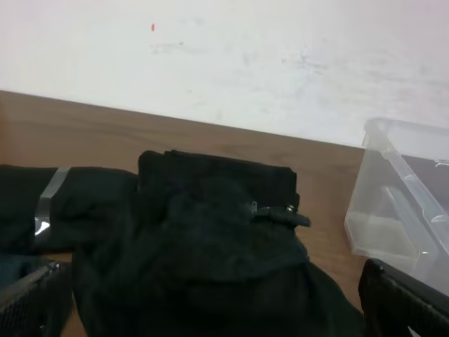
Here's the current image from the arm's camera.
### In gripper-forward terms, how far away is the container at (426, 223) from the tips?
To be level with the container at (426, 223), the gripper must still advance 101 millimeters.

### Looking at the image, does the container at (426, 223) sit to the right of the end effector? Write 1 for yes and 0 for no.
1

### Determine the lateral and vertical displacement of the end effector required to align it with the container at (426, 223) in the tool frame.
To line the gripper up with the container at (426, 223) in its own frame, it should move 151 millimeters right and 53 millimeters down.

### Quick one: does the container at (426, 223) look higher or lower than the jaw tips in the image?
The container at (426, 223) is higher in the image.

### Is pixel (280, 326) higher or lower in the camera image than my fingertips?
In the camera image, pixel (280, 326) appears lower than the fingertips.

